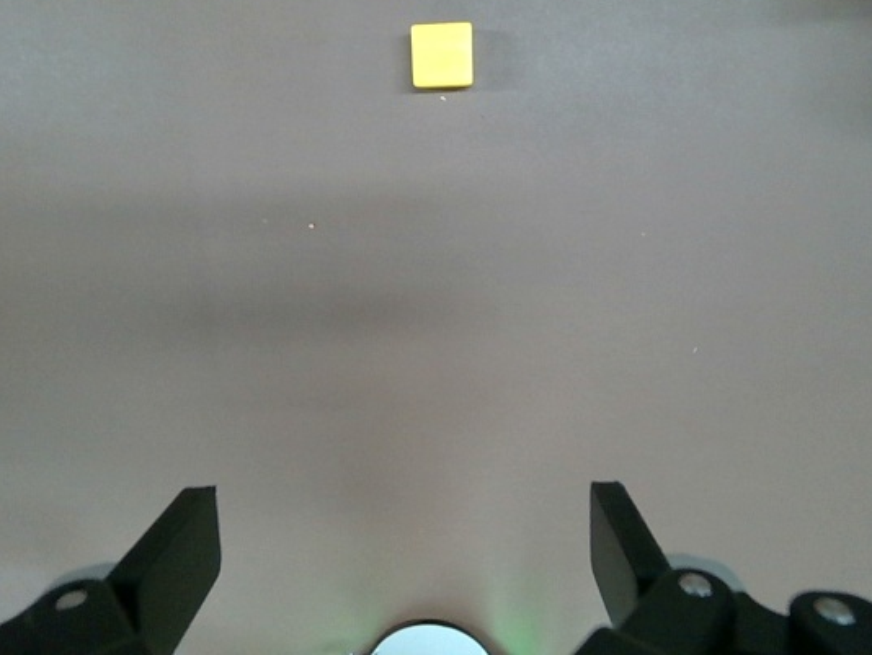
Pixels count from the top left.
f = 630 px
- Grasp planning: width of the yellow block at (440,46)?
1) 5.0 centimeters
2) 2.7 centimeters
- 1
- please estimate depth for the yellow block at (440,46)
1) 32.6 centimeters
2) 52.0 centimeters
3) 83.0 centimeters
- 2
